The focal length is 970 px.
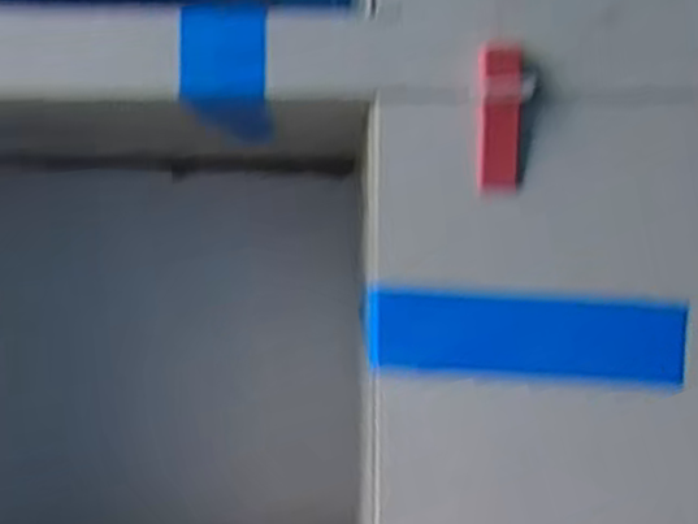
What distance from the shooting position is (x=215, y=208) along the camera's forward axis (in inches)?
33.36

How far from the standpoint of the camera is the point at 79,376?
2.762 ft

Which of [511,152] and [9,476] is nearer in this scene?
[511,152]

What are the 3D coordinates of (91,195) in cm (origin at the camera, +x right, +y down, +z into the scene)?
(-22.5, -5.8, 84.9)

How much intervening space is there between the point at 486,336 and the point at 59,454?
0.467 m

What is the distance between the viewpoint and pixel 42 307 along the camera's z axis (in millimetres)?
843

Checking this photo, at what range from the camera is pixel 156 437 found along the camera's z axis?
0.838 metres

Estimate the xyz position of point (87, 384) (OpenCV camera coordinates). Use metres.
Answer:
(-0.227, 0.106, 0.842)

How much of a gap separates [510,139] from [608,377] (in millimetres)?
142

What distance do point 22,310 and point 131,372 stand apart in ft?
0.356

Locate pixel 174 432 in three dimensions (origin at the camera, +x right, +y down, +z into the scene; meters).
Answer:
(-0.150, 0.147, 0.838)

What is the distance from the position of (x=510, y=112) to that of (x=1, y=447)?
1.816 ft

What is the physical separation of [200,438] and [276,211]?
0.206 m

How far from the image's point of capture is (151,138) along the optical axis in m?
0.778

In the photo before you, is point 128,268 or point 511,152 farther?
point 128,268

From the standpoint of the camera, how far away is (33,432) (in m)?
0.828

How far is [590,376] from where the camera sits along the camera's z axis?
0.524m

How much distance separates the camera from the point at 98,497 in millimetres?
826

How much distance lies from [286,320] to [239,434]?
0.106 meters

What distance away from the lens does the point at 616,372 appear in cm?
51.8

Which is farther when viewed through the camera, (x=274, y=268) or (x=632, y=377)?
(x=274, y=268)
